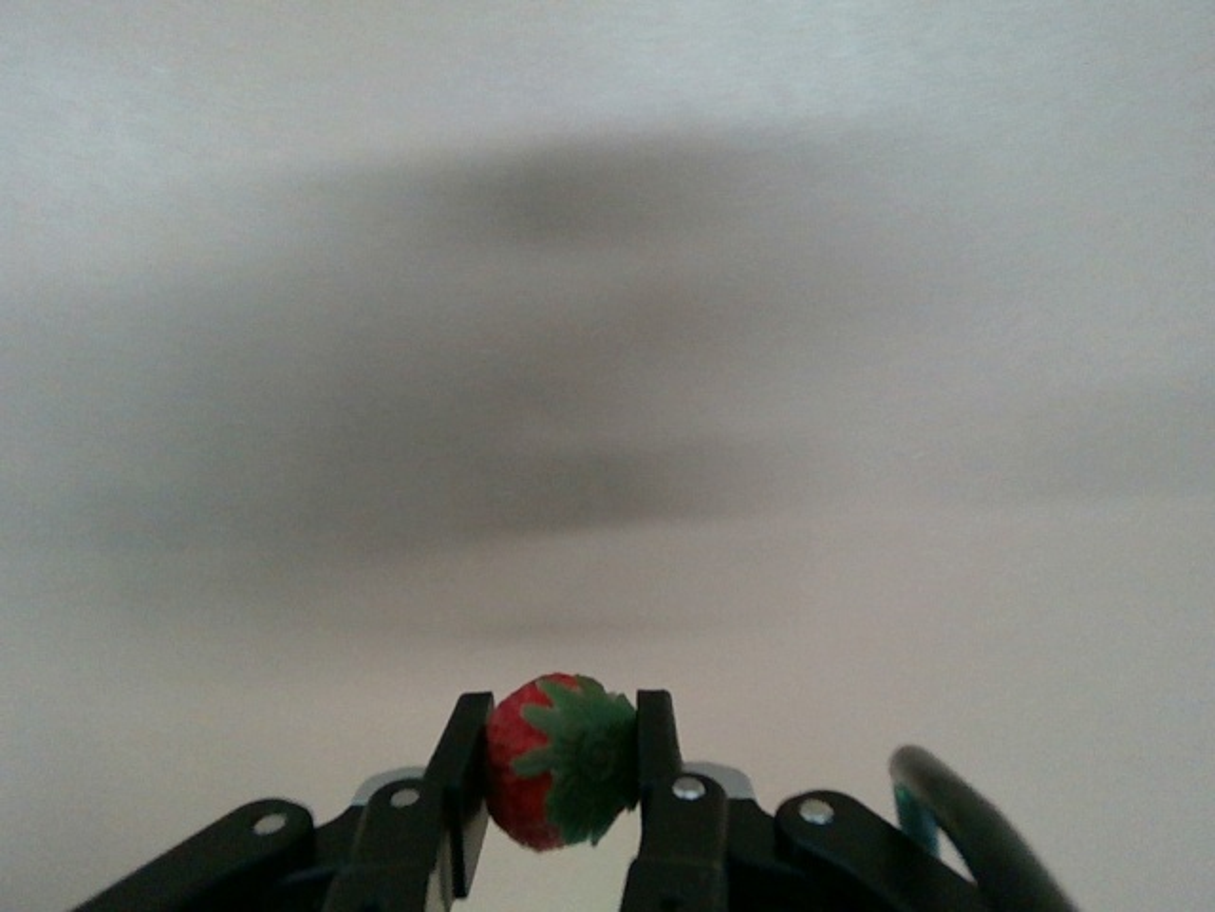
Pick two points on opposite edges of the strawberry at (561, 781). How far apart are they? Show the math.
Real span ~ 3.0 cm
Opposite edges: (561, 673), (561, 844)
Span in the image = 844 - 673 = 171 px
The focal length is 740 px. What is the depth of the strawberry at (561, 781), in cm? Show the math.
Distance = focal length * real span / span in the image = 740 * 3.0 / 171 = 13.0 cm
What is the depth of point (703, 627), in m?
0.323
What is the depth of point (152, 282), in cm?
28.2
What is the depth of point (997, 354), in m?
0.261
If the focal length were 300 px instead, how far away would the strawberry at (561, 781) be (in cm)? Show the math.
Distance = focal length * real span / span in the image = 300 * 3.0 / 171 = 5.3 cm
